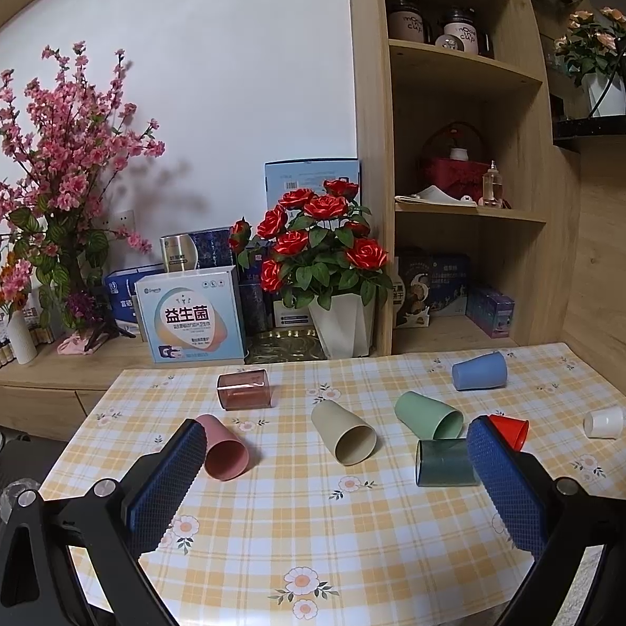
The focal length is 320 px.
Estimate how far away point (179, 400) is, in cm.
61.3
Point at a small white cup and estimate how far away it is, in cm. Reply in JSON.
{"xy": [604, 422], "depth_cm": 40.8}
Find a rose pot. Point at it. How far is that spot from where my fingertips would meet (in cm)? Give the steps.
Where the fingertips would meet: at (334, 411), depth: about 13.1 cm
Rose pot: at (344, 327), depth: about 74.1 cm
Ahead = object depth - fingertip depth = 74.1 - 13.1 = 61.0 cm
Right of the fingertips: about 2.1 cm
Down from the fingertips: about -3.4 cm
Distance = sqrt(ahead^2 + right^2 + down^2) = sqrt(61.0^2 + 2.1^2 + (-3.4)^2) = 61.1 cm
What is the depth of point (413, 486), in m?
0.411
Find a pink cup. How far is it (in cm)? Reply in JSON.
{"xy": [227, 455], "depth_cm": 45.9}
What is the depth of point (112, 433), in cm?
49.4
